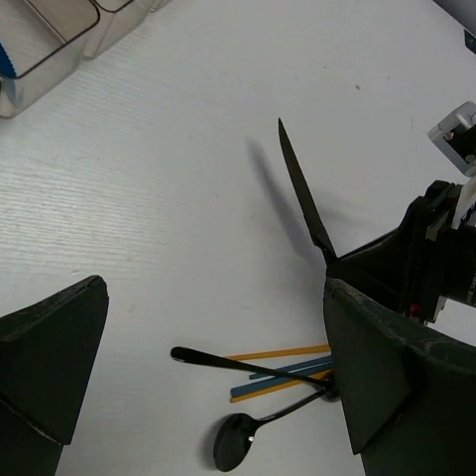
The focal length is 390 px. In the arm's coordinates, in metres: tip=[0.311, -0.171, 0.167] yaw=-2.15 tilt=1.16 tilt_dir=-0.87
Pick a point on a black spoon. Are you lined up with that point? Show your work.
Black spoon: pixel (236, 435)
Where the gripper would land if lowered vertically: (100, 298)
Error right in the picture ≈ 0.109 m
Error up in the picture ≈ -0.104 m
Picture right, in the arm's axes = (cos(yaw), sin(yaw)) = (cos(-2.15), sin(-2.15)) = (-0.547, -0.837)
Picture up, in the arm's axes = (-sin(yaw), cos(yaw)) = (0.837, -0.547)
Move = error right × picture right + error up × picture up = 0.109 × (-0.547, -0.837) + (-0.104) × (0.837, -0.547) = (-0.147, -0.034) m
Goal = tip + move = (0.311, -0.171) + (-0.147, -0.034) = (0.164, -0.205) m
Length of the move = √((-0.147)² + (-0.034)²) = 0.151 m
Lined up (within 0.02 m)? 0.151 ≥ 0.02, so no
